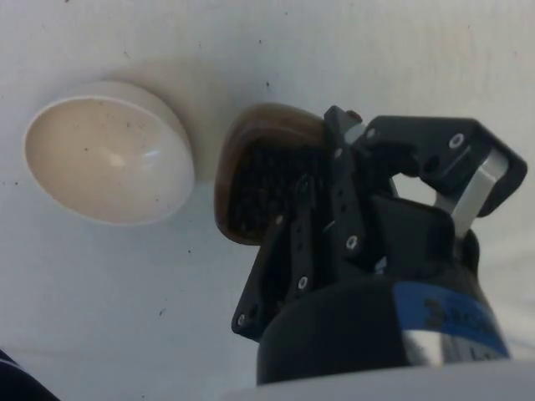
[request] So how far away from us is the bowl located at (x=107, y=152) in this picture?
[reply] The bowl located at (x=107, y=152) sits about 41.5 centimeters away.
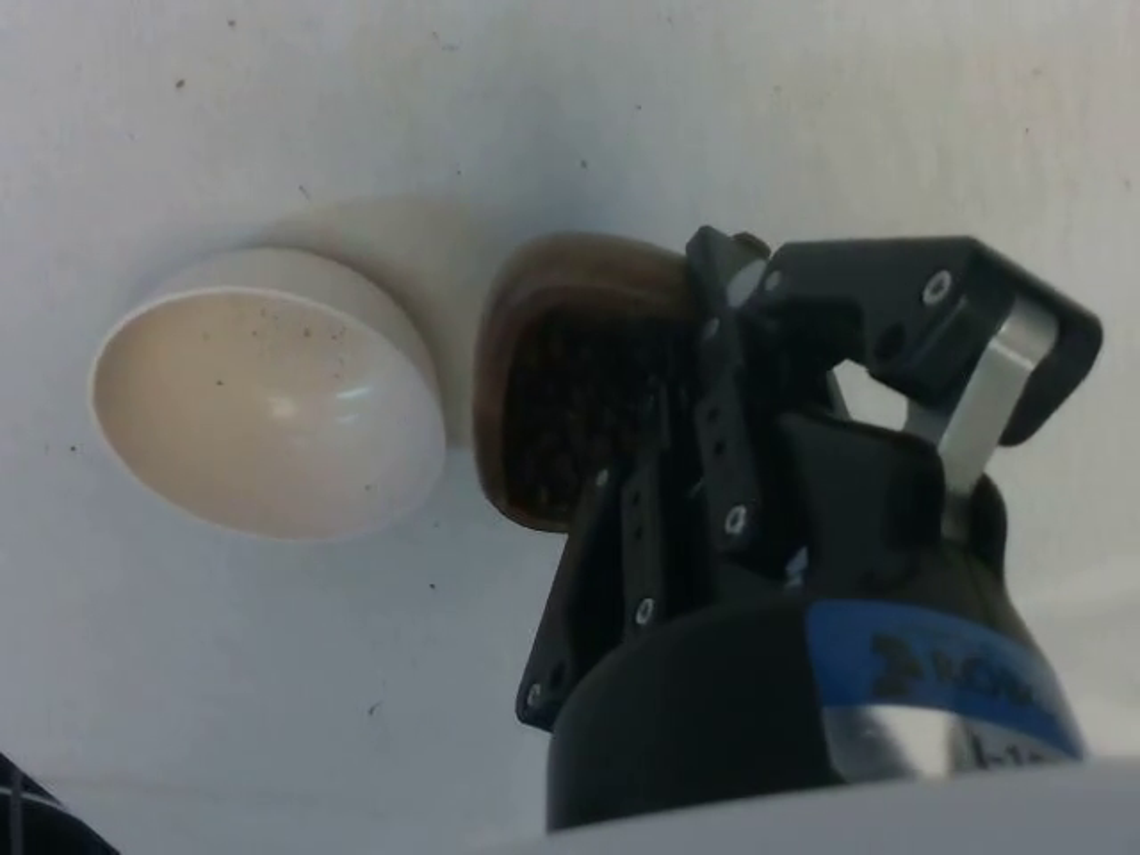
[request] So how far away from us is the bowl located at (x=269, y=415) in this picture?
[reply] The bowl located at (x=269, y=415) sits about 42.4 centimeters away.
